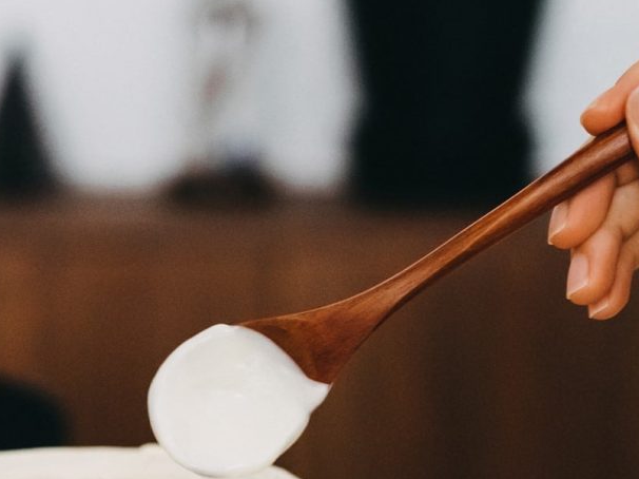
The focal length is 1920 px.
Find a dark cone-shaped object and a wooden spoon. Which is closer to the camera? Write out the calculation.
Dark cone-shaped object: at (14, 145), depth ≈ 145.6 cm
Wooden spoon: at (516, 212), depth ≈ 62.2 cm
Depths: 62.2 < 145.6
Answer: wooden spoon
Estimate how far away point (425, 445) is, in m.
1.32
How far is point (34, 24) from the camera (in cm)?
150.8
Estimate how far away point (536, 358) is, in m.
1.32
